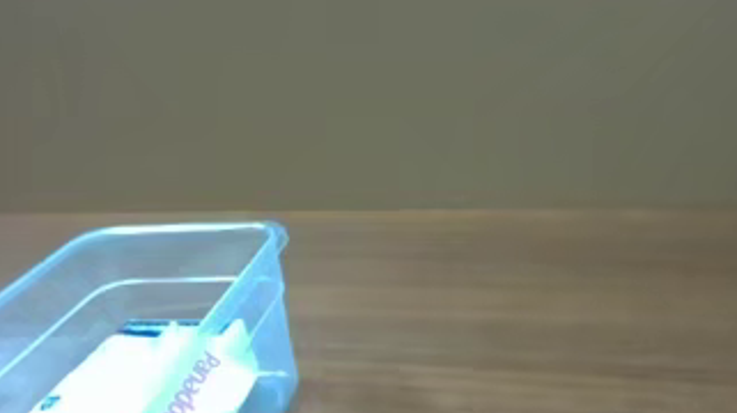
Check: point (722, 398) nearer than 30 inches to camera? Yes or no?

Yes

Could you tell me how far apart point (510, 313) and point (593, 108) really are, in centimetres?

19.8 centimetres

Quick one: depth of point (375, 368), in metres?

0.452 metres

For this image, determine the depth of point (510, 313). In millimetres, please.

483 millimetres

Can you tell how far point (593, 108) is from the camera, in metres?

0.582 metres

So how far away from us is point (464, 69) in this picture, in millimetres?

603 millimetres

